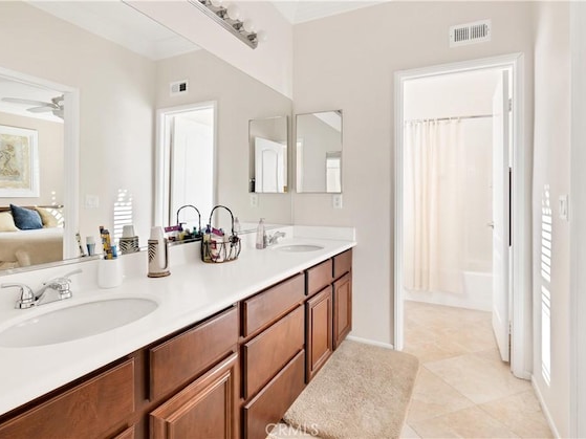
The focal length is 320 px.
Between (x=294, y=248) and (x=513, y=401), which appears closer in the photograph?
(x=513, y=401)

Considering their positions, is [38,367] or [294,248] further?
[294,248]

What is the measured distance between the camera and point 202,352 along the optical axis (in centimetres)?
104

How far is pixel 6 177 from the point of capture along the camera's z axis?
1.03m

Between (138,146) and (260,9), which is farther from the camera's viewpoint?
(260,9)

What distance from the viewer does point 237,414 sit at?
1230mm

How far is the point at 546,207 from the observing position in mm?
1647

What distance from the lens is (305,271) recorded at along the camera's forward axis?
1766 mm

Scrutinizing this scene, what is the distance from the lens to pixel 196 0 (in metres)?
1.75

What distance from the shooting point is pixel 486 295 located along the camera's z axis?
11.1 feet

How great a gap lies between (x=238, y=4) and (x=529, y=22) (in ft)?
6.14

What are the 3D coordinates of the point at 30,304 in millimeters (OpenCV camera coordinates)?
(-800, 260, 1023)

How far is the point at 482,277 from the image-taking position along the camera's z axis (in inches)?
133

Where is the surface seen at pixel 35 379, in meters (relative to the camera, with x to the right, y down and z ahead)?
(-0.48, 0.30, 0.62)

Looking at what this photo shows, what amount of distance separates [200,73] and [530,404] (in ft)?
8.57

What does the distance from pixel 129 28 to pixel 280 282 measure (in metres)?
1.30

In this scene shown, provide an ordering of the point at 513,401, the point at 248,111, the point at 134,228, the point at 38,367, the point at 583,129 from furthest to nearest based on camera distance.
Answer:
the point at 248,111 > the point at 513,401 > the point at 134,228 > the point at 583,129 > the point at 38,367

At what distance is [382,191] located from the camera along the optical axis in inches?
95.1

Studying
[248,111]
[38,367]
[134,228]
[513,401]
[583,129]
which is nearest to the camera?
[38,367]

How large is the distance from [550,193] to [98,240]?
2106 millimetres

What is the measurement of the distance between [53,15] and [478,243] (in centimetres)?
389

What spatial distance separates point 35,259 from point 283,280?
940 mm

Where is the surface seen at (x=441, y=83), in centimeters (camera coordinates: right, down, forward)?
(156, -142, 329)
